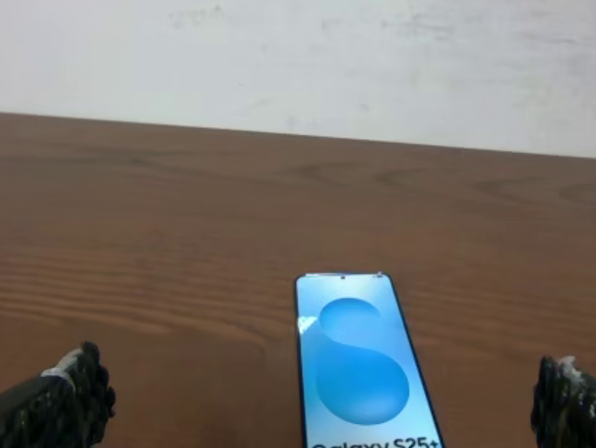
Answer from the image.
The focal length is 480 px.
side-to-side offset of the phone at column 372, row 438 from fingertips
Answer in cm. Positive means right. 2.6
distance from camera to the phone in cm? 25.7
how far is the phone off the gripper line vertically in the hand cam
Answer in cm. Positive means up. -14.7
